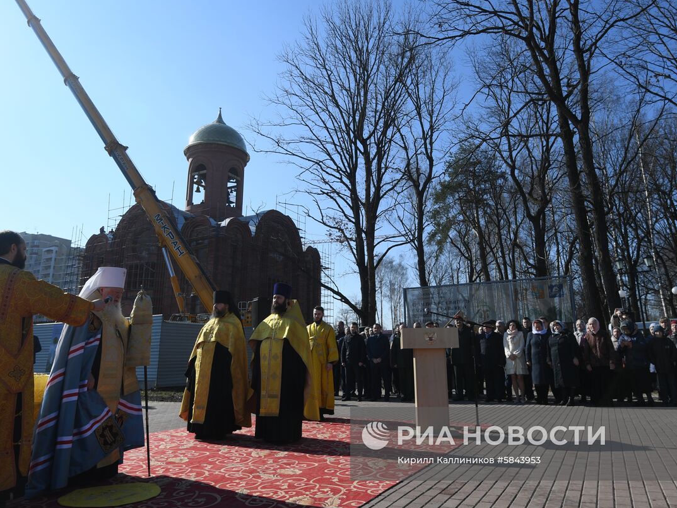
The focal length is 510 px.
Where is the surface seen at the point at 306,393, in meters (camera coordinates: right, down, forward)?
(-0.42, 1.84, 6.73)

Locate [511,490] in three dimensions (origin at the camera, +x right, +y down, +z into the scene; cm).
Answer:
(138, 188, 404)

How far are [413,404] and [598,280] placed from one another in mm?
17461

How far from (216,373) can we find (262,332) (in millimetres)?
792

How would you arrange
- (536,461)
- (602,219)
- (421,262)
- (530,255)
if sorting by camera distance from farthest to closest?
(530,255), (421,262), (602,219), (536,461)

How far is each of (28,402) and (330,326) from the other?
20.3 ft

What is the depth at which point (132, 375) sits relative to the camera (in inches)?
190

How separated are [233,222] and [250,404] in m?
25.0

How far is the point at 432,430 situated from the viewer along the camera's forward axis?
21.8 feet

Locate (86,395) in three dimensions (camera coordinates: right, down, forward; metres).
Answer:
(-2.16, 1.22, 4.41)

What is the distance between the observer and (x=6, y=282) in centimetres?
389

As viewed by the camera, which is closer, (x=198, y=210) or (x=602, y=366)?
(x=602, y=366)

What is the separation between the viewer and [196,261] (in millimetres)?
18675

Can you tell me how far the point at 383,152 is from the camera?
1754cm

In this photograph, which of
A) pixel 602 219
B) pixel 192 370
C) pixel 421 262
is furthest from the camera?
pixel 421 262

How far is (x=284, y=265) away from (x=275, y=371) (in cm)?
2859

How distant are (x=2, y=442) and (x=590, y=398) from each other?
11304mm

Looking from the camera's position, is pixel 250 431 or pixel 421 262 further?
pixel 421 262

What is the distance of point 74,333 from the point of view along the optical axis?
178 inches

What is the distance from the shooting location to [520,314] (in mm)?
14021

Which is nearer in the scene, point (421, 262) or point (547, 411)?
point (547, 411)

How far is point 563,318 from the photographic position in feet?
44.1

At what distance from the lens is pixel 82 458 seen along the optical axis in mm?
4296
